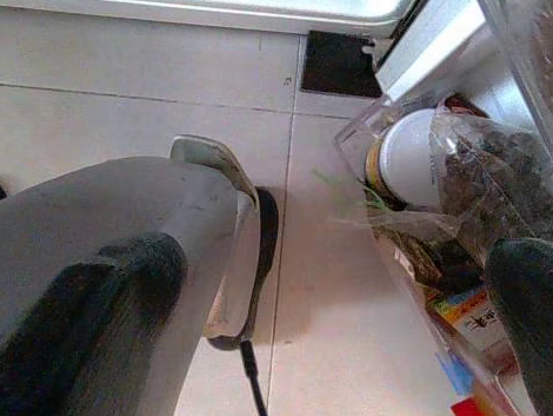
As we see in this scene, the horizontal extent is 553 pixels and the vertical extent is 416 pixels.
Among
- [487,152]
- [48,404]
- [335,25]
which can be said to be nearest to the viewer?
[48,404]

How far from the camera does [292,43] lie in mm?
572

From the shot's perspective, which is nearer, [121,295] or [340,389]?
[121,295]

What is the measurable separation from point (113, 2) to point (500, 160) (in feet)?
1.549

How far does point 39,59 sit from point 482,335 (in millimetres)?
569

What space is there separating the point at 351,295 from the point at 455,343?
309 millimetres

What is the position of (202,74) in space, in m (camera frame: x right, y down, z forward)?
(-0.088, -0.160, 0.586)

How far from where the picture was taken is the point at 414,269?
0.331m

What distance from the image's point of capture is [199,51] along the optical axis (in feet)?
1.904

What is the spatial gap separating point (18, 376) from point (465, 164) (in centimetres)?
28.3

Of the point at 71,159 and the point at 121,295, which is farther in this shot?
the point at 71,159

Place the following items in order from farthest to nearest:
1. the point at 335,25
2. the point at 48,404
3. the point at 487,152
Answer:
the point at 335,25
the point at 487,152
the point at 48,404

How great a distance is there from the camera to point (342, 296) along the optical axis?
605 millimetres

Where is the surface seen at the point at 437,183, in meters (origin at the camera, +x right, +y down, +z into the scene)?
(0.111, -0.017, 0.320)

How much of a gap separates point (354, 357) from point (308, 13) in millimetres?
421

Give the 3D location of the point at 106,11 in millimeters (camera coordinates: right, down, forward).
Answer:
(-194, -226, 568)

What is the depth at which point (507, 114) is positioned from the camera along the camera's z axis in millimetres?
308

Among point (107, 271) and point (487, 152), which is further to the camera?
point (487, 152)

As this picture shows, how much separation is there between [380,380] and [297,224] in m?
0.226

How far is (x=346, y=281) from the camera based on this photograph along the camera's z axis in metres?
0.604

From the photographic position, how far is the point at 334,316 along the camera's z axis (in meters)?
0.605

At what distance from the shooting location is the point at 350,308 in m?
0.603

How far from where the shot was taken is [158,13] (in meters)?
0.567
